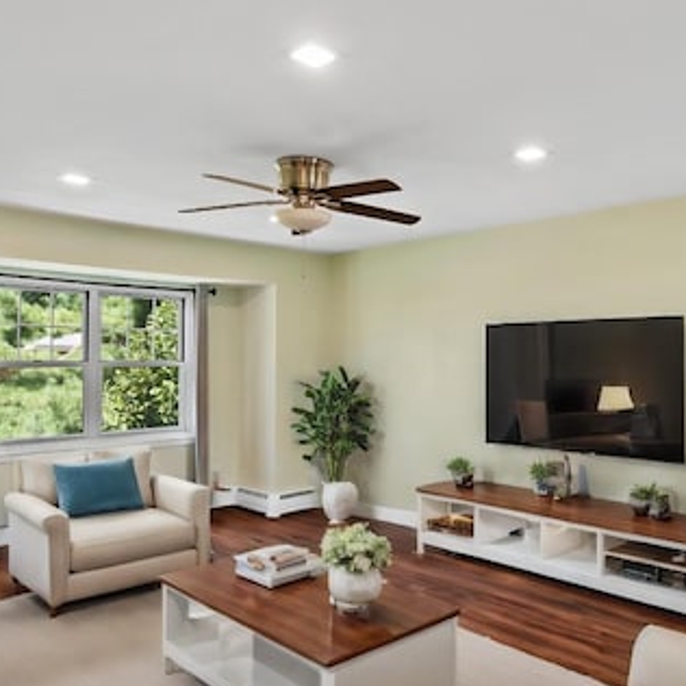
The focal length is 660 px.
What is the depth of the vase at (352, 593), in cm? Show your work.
Opposite edges: (327, 581), (385, 581)
Actual span ≈ 23.2 cm
Span in pixels = 385 − 327 = 58 px
Depth = focal length × actual span / span in pixels = 660 × 23.2 / 58 = 264.0 cm
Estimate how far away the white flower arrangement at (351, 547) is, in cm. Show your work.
Opposite edges: (319, 548), (392, 548)
Actual span ≈ 28.8 cm
Span in pixels = 392 − 319 = 73 px
Depth = focal length × actual span / span in pixels = 660 × 28.8 / 73 = 260.4 cm
